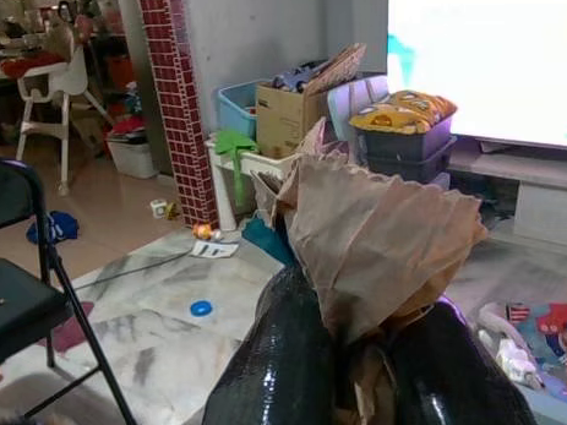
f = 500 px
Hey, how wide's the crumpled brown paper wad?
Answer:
2 centimeters
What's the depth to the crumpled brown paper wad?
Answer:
7 centimeters
